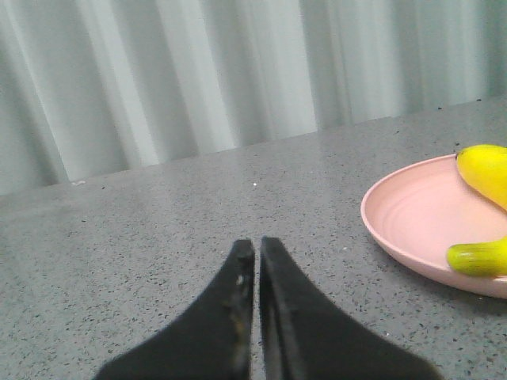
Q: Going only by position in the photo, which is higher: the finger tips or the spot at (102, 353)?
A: the finger tips
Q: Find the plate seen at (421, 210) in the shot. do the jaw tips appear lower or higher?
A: lower
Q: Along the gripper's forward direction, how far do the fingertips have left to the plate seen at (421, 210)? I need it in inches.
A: 8.1
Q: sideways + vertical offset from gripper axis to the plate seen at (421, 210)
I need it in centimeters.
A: right: 14.7, down: 7.5
